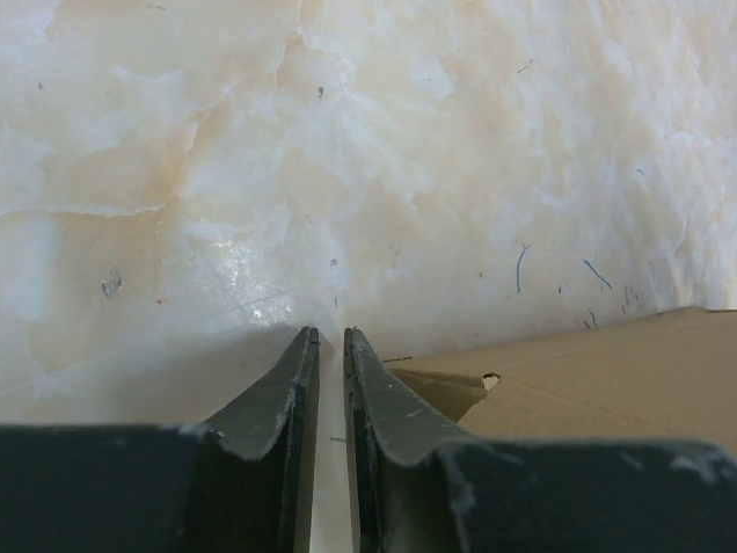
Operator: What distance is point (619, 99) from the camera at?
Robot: 0.256 metres
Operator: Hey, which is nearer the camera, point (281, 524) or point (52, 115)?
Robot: point (281, 524)
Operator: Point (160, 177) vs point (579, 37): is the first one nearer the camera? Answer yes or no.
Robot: yes
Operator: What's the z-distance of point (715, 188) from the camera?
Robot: 0.312 metres
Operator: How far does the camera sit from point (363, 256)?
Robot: 0.165 metres
